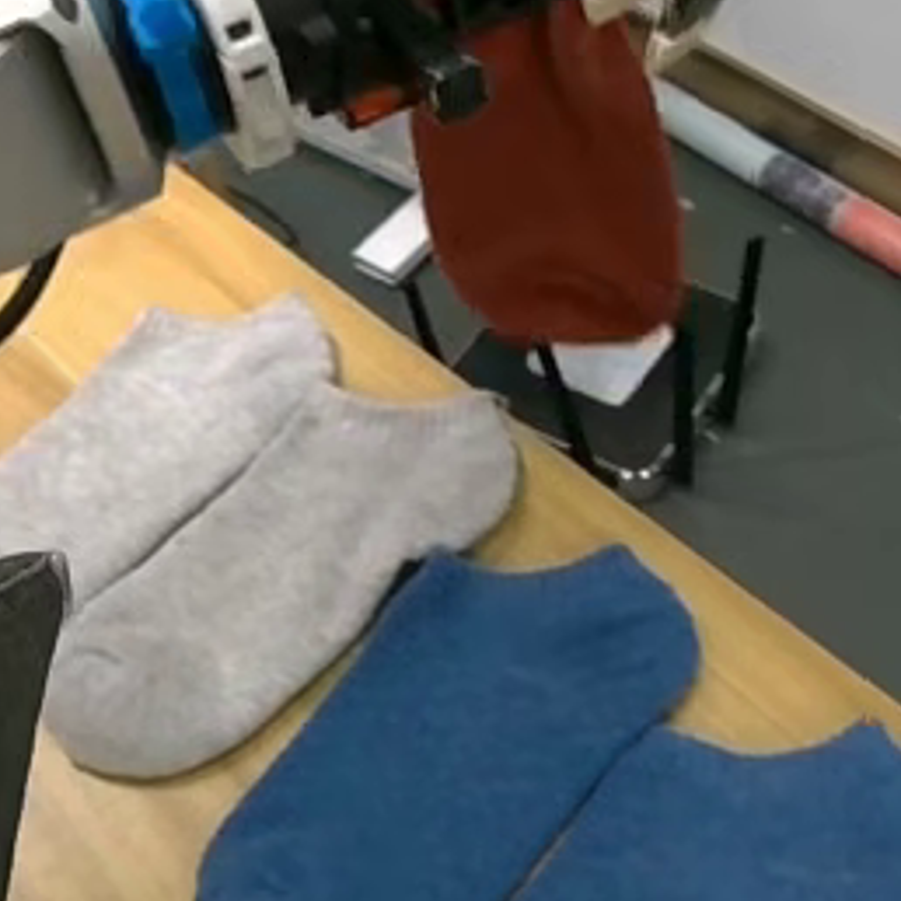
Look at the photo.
**Question:** Is the pixel column number of the light grey sock at x=190, y=654 higher than that of the image's centre column?
**Answer:** No

**Question:** If the light grey sock at x=190, y=654 slid steadily leftward across the picture while the blue ankle sock at x=431, y=780 stayed put, would their side-to-side gap shrink at first?
**Answer:** No

